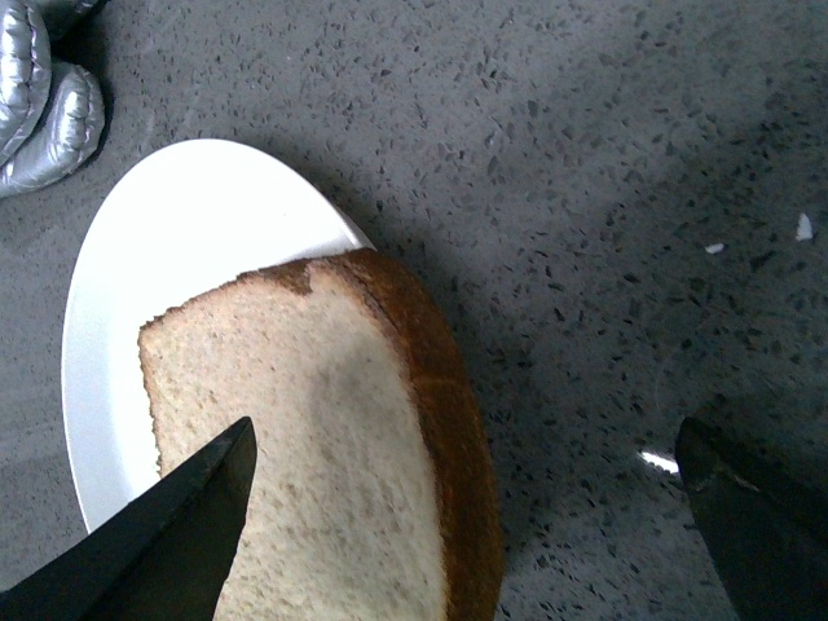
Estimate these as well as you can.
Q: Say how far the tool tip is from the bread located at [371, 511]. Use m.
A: 0.023 m, roughly.
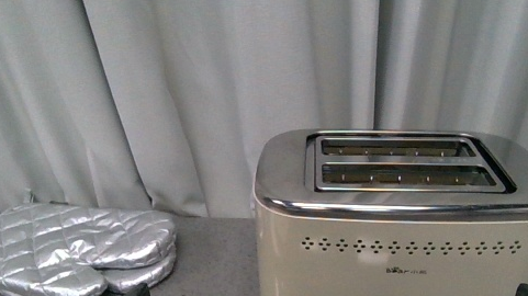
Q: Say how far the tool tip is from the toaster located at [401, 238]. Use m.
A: 0.241 m, roughly.
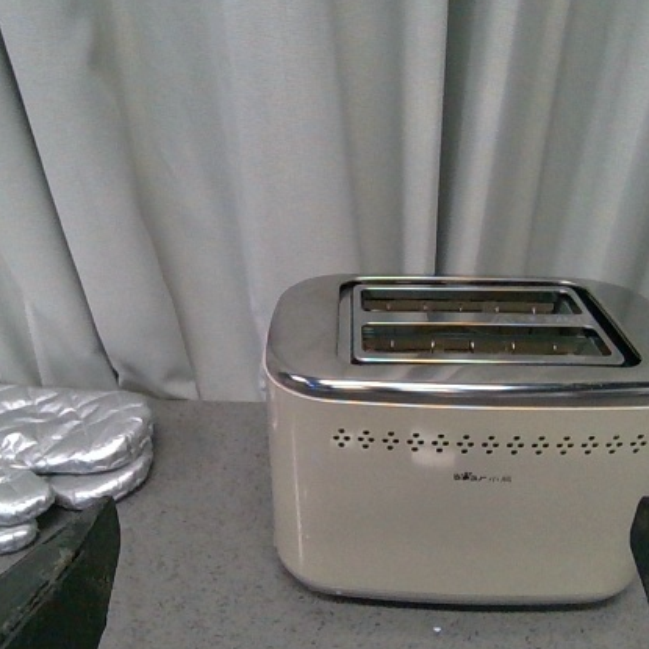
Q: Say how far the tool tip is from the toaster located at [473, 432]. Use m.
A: 0.240 m, roughly.
